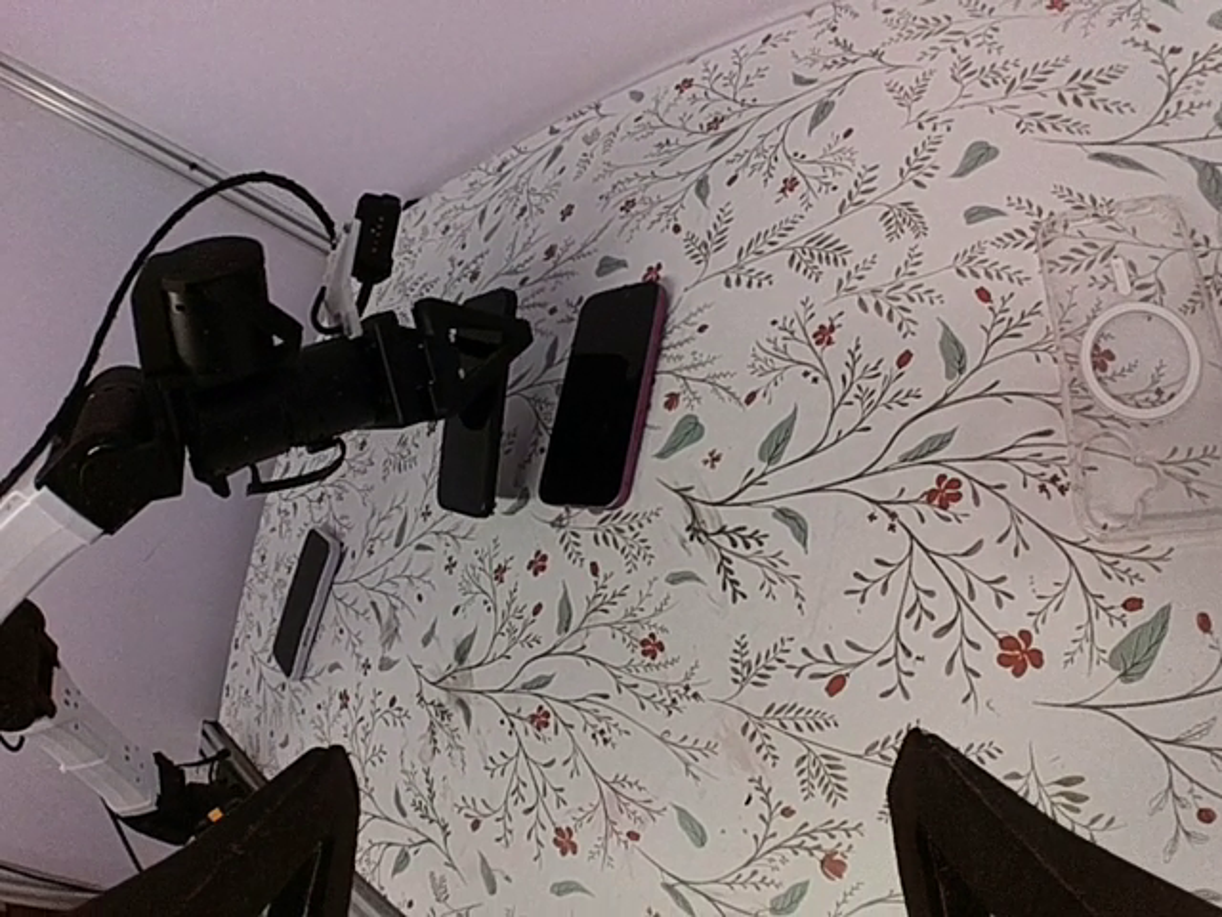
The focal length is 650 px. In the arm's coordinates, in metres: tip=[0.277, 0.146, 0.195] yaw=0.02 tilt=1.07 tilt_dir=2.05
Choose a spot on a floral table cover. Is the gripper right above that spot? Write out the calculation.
Floral table cover: pixel (642, 707)
Spot straight below the gripper: (919, 745)
Error right in the picture ≈ -0.137 m
Error up in the picture ≈ 0.032 m
Picture right, in the arm's axes = (cos(yaw), sin(yaw)) = (cos(0.02), sin(0.02)) = (1.000, 0.020)
Picture up, in the arm's axes = (-sin(yaw), cos(yaw)) = (-0.020, 1.000)
Move = error right × picture right + error up × picture up = -0.137 × (1.000, 0.020) + 0.032 × (-0.020, 1.000) = (-0.138, 0.029) m
Goal = tip + move = (0.277, 0.146) + (-0.138, 0.029) = (0.139, 0.175) m
Distance to move = √((-0.138)² + 0.029²) = 0.141 m
Lined up (within 0.02 m)? 0.141 ≥ 0.02, so no
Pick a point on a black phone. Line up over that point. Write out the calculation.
Black phone: pixel (621, 323)
Spot straight below the gripper: (919, 745)
Error right in the picture ≈ -0.133 m
Error up in the picture ≈ 0.262 m
Picture right, in the arm's axes = (cos(yaw), sin(yaw)) = (cos(0.02), sin(0.02)) = (1.000, 0.020)
Picture up, in the arm's axes = (-sin(yaw), cos(yaw)) = (-0.020, 1.000)
Move = error right × picture right + error up × picture up = -0.133 × (1.000, 0.020) + 0.262 × (-0.020, 1.000) = (-0.138, 0.259) m
Goal = tip + move = (0.277, 0.146) + (-0.138, 0.259) = (0.139, 0.405) m
Distance to move = √((-0.138)² + 0.259²) = 0.293 m
Already lined up (within 0.02 m)? 0.293 ≥ 0.02, so no
